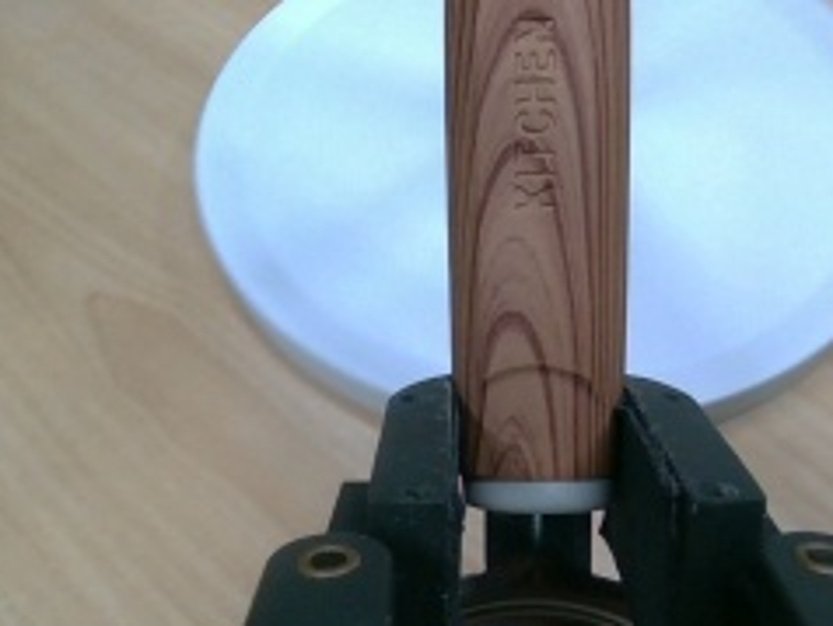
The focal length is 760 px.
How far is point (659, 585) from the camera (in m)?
0.080
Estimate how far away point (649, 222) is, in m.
0.205
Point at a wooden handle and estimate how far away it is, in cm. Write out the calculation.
Location: (537, 50)
Opposite edges: (453, 257), (624, 257)
Apparent size = 624 - 453 = 171 px
Real size: about 2.2 cm
Distance = focal length * real size / apparent size = 760 * 2.2 / 171 = 9.8 cm
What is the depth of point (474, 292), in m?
0.096
